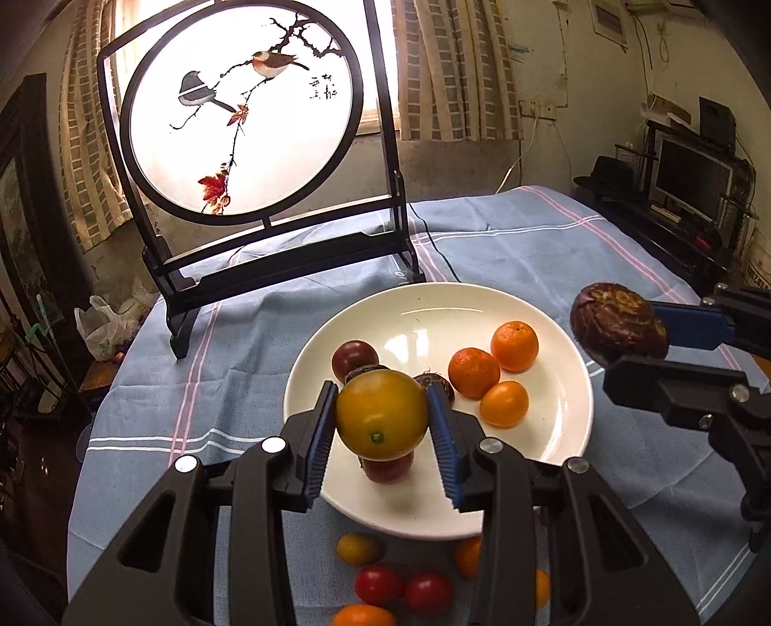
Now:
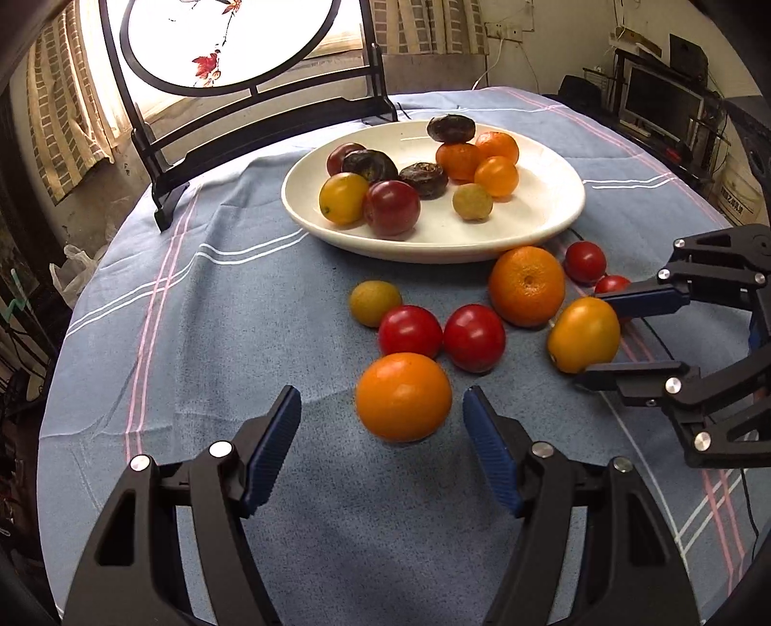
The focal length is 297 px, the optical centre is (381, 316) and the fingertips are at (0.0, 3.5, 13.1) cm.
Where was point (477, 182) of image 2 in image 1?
[485, 411]
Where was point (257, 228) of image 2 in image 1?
[264, 410]
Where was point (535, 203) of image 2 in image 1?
[541, 426]
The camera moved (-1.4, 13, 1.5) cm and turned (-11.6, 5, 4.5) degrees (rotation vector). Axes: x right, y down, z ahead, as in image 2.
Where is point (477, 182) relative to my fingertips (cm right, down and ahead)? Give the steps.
Same point in image 1: (485, 411)
Lens distortion: too large to triangulate
Depth ≈ 21.0 cm
Right of the camera ≈ 7.7 cm
Down from the camera ≈ -10.7 cm
From the fingertips = (right, down, depth) - fingertips = (7.7, -10.7, 21.0) - (0.0, 3.5, 13.1) = (7.7, -14.2, 7.9) cm
Between the fingers? no
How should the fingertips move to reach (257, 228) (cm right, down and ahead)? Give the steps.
Same point in image 1: (264, 410)
Lens distortion: too large to triangulate
Depth ≈ 24.8 cm
Right of the camera ≈ -11.4 cm
Down from the camera ≈ -8.2 cm
From the fingertips = (right, down, depth) - fingertips = (-11.4, -8.2, 24.8) - (0.0, 3.5, 13.1) = (-11.4, -11.7, 11.7) cm
Between the fingers? no
